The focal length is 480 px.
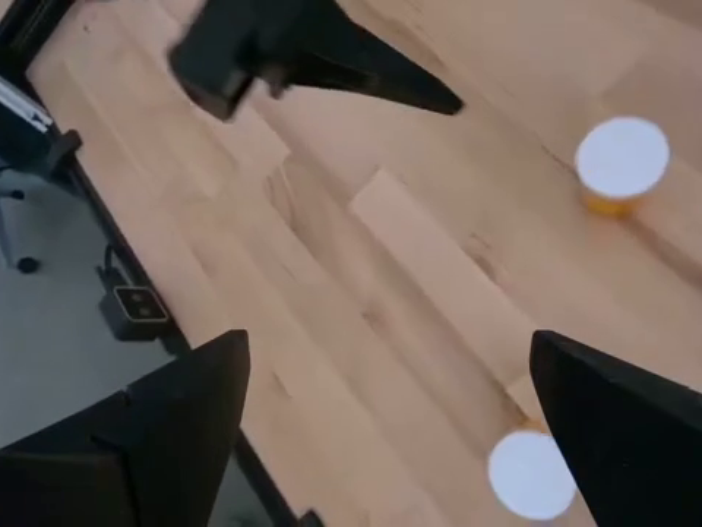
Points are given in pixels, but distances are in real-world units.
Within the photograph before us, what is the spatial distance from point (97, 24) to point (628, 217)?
61.7 cm

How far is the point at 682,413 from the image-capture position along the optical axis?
0.218ft

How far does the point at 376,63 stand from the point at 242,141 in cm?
30.2

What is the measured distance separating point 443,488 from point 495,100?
0.287 meters

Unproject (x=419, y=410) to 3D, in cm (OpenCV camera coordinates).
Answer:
(5.0, 10.8, 34.9)

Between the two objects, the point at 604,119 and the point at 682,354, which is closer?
the point at 682,354

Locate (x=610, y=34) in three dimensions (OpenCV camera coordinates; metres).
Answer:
(0.182, -0.160, 0.331)

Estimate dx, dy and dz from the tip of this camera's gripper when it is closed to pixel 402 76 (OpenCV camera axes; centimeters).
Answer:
(0.9, -9.0, 7.2)

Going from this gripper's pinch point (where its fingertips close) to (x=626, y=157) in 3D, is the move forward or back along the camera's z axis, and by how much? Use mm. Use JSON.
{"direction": "forward", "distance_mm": 148}

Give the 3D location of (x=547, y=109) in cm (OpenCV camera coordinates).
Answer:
(14.2, -11.1, 34.2)

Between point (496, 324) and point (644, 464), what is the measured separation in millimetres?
271

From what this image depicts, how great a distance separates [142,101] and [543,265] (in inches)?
17.65

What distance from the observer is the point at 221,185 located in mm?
458

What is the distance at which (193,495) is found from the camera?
7.8cm

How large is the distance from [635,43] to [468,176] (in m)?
0.141

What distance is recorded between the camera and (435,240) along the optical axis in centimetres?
36.2

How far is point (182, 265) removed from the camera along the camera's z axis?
464 mm

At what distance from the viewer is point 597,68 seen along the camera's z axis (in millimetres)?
332

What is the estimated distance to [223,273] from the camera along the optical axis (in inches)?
17.39

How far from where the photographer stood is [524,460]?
25.6 centimetres

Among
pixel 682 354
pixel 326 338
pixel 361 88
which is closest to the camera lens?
pixel 361 88

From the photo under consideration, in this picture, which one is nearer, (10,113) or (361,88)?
(361,88)

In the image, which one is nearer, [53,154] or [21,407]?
[53,154]

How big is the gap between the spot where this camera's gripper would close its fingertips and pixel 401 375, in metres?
0.259

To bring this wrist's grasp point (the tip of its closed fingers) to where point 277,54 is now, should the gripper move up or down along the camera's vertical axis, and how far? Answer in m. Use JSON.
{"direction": "up", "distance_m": 0.090}

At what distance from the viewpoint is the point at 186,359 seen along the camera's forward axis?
87 mm

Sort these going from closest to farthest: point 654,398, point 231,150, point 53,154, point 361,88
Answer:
point 654,398
point 361,88
point 231,150
point 53,154
